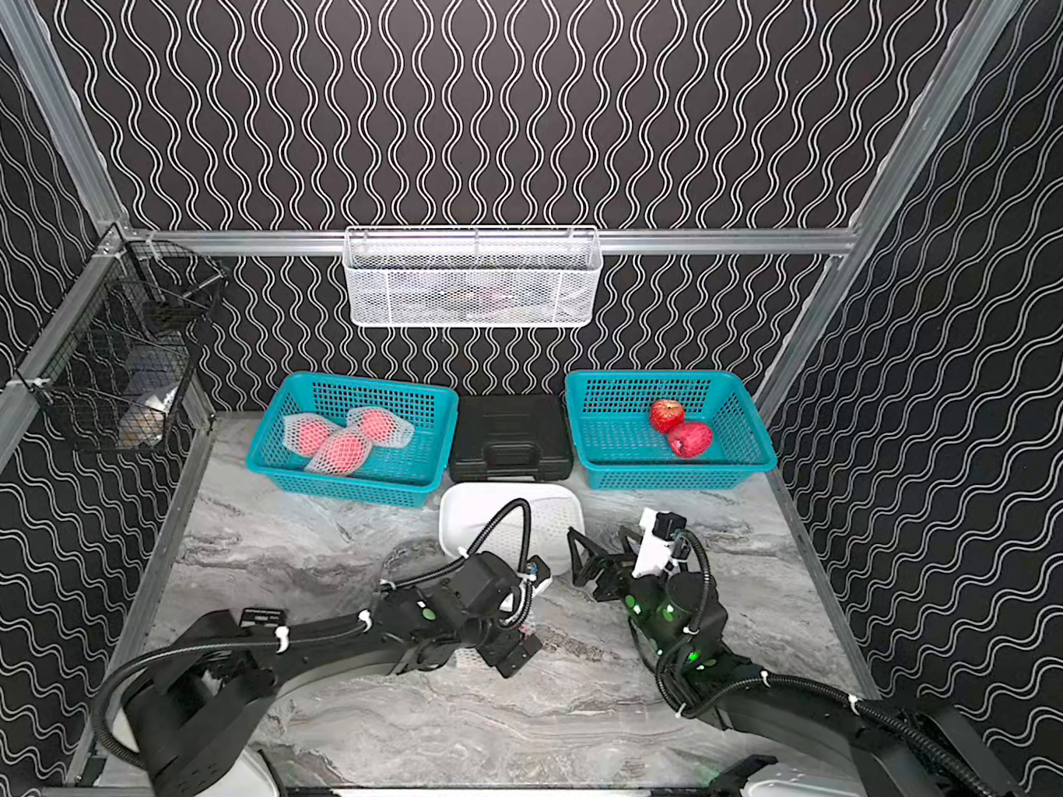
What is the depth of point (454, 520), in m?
1.03
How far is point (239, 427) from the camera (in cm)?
121.8
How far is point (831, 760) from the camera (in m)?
0.51
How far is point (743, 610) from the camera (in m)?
0.97
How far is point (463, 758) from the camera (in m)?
0.81
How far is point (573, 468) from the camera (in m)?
1.10
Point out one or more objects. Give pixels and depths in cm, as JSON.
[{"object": "netted apple", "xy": [304, 431], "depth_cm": 109.9}, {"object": "black plastic tool case", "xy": [498, 438], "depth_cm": 111.4}]
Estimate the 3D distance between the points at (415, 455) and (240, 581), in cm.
40.3
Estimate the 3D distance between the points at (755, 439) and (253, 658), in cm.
95.6
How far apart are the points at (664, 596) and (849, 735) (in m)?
0.21
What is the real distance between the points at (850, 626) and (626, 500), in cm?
42.1
